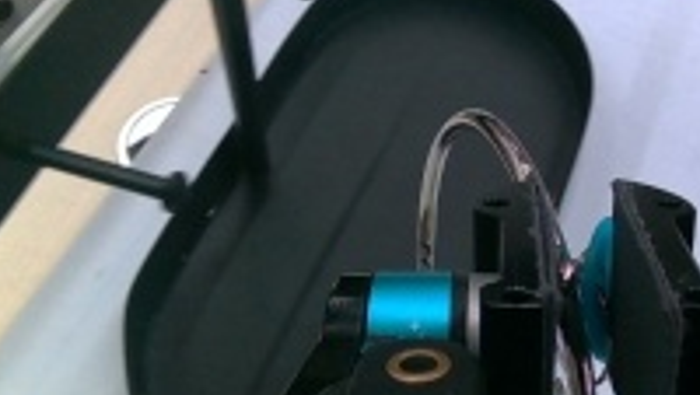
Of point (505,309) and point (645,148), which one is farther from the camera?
point (645,148)
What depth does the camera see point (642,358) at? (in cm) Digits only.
8.3
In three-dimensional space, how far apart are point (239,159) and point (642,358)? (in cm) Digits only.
30.0
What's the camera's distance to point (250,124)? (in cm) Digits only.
34.3
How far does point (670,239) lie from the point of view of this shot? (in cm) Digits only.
8.5
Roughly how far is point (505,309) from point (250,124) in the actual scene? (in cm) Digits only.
27.5
